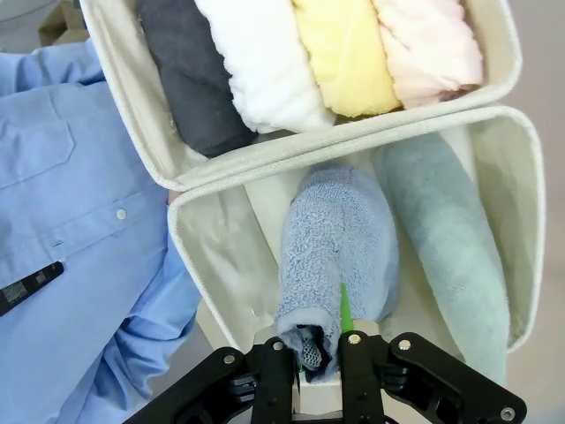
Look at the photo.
- point <514, 230> observed depth: 8.6 inches
- point <372, 301> observed depth: 6.1 inches
- point <478, 356> observed depth: 7.6 inches
